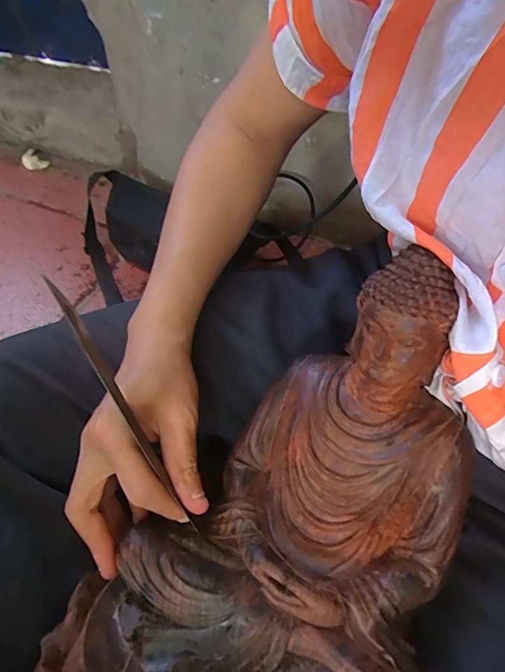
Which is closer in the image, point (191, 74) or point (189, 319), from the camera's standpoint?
point (189, 319)

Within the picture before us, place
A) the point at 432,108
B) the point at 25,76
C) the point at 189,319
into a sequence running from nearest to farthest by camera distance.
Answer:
the point at 432,108, the point at 189,319, the point at 25,76

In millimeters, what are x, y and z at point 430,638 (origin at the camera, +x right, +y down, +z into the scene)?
(105, 178, 254)

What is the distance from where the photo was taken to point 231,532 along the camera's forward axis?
0.265m

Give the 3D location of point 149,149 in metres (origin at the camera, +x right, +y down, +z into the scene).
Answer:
(-0.182, -0.331, 0.762)

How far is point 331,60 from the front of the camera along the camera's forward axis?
0.853 feet

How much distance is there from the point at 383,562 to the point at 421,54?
0.892ft

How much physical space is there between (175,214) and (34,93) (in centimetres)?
69.9

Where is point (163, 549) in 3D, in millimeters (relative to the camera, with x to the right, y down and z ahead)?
(-53, 127, 255)

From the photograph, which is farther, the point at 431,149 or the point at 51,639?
the point at 51,639

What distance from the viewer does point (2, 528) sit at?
0.298 metres

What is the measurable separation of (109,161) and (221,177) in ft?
1.971

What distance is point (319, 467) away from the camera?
0.250 m

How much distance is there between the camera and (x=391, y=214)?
229 mm

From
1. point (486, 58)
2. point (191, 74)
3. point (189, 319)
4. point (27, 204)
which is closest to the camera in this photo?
point (486, 58)

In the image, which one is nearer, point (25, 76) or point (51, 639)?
point (51, 639)

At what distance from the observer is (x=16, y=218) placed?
0.750 m

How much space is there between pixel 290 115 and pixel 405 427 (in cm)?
24.5

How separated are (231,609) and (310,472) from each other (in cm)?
8.5

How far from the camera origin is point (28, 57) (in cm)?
89.5

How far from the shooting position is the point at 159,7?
614 mm

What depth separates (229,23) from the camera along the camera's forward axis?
60.6 cm

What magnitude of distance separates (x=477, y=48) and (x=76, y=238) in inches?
26.31
